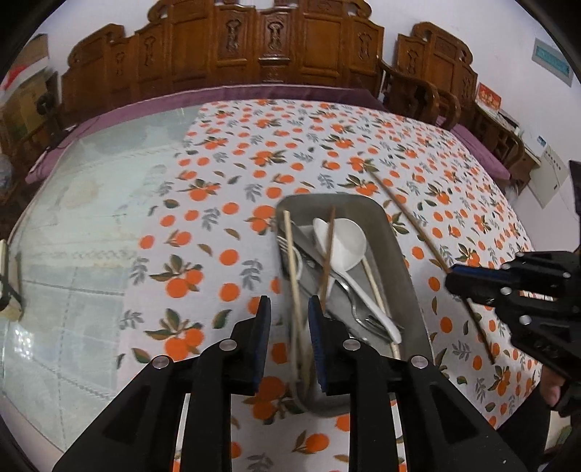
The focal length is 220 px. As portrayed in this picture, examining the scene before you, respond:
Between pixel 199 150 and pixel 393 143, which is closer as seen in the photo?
pixel 199 150

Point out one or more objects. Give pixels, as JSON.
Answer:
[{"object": "plain white wall", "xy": [508, 32]}, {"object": "glass-topped table", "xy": [90, 203]}]

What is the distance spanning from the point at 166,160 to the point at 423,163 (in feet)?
1.735

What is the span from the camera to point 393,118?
0.537 metres

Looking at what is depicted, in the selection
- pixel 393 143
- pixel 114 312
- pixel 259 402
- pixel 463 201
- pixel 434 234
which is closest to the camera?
pixel 259 402

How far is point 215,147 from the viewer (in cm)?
36.6

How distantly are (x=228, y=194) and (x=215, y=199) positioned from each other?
0.067 ft

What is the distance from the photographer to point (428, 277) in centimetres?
25.0

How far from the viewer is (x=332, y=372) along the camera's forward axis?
70 millimetres

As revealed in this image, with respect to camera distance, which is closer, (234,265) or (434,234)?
(234,265)

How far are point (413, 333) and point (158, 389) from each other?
0.673 ft

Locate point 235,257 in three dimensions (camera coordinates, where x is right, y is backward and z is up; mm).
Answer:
(-62, -246, -12)

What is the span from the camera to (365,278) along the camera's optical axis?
24.1 centimetres

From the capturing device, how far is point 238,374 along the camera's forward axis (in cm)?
6.8

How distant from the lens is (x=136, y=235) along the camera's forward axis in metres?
0.257

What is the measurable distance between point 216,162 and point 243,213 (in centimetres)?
12.9

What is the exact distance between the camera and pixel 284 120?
440 millimetres

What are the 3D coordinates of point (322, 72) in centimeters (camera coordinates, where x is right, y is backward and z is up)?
(17.5, -91.0, 92.7)
